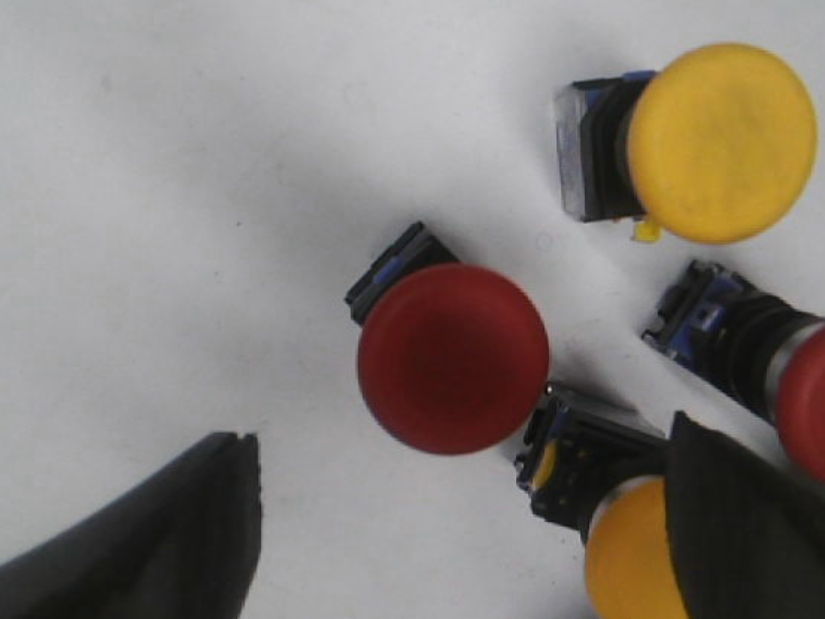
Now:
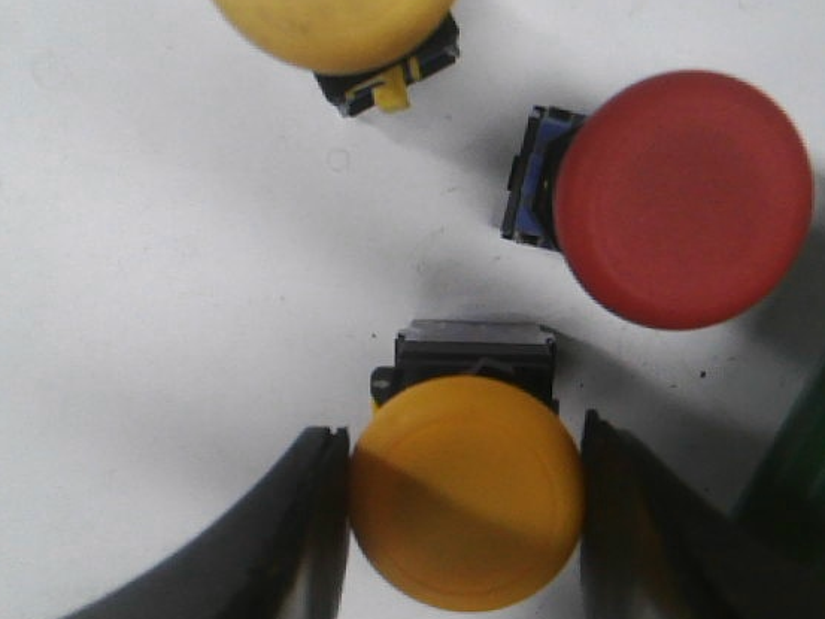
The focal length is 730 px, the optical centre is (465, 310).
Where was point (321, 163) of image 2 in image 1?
[529, 240]
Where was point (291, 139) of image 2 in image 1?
[515, 214]
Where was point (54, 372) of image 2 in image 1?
[252, 328]
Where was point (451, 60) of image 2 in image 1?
hidden
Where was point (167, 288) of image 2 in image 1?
hidden
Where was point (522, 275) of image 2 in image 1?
[641, 375]
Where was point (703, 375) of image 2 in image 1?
hidden
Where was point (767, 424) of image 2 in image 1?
hidden
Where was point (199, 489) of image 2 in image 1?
[327, 461]
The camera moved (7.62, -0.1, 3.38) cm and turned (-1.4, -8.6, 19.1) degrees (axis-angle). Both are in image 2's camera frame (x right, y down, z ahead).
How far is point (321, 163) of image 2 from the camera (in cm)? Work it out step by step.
In image 1: (529, 240)
Lens distortion: small
Without the rotation = (529, 240) rotated by (1.4, 8.6, -19.1) degrees = (610, 185)
Parallax in x = 610 - 321 = 289 px
Pixels from centre = 610 - 465 = 145 px
Depth = (focal length * move right - pixels from centre * move ahead) / parallax = (730 * 7.62 - 145 * 3.38) / 289 = (5562.6 - 490.1) / 289 = 5072.5 / 289 = 17.6 cm
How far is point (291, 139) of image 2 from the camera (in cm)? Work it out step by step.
In image 1: (515, 214)
Lens distortion: small
Without the rotation = (515, 214) rotated by (1.4, 8.6, -19.1) degrees = (587, 164)
Parallax in x = 587 - 291 = 296 px
Pixels from centre = 587 - 465 = 122 px
Depth = (focal length * move right - pixels from centre * move ahead) / parallax = (730 * 7.62 - 122 * 3.38) / 296 = (5562.6 - 412.36) / 296 = 5150.24 / 296 = 17.4 cm
